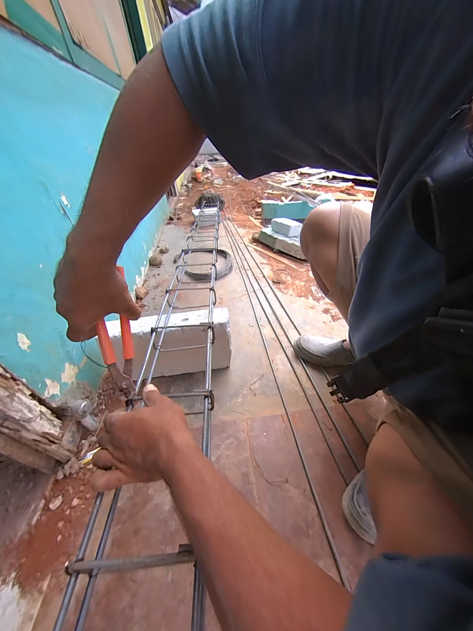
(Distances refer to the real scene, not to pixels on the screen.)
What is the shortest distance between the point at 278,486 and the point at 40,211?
86.4 cm

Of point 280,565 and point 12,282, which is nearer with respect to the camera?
point 280,565

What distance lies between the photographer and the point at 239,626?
0.451 ft

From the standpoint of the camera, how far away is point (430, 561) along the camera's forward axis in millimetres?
120

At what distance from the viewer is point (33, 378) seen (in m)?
0.45

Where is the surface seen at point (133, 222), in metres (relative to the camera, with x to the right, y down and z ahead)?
(-0.135, -0.122, 0.280)

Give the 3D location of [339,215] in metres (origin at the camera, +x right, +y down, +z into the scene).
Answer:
(0.226, -0.219, 0.467)

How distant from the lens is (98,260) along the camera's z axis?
0.27 metres

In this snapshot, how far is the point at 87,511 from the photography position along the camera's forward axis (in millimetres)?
462

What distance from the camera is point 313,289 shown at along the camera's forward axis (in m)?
1.06

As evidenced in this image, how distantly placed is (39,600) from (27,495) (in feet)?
0.64

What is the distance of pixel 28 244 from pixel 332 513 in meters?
0.88

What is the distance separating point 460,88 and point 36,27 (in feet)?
3.57

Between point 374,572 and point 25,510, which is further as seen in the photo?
point 25,510

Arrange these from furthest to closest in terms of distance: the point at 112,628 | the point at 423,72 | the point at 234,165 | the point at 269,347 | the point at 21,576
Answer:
1. the point at 269,347
2. the point at 21,576
3. the point at 112,628
4. the point at 234,165
5. the point at 423,72

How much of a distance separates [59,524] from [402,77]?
2.773 ft

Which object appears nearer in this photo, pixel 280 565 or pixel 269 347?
pixel 280 565

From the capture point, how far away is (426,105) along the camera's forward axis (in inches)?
6.21

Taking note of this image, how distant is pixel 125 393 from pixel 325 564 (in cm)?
47.0

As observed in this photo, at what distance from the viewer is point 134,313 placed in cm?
35.7

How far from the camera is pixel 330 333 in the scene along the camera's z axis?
2.729 feet

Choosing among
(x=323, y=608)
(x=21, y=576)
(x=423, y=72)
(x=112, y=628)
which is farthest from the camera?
(x=21, y=576)

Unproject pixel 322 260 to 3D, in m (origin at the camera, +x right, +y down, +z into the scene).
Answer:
(0.199, -0.126, 0.495)
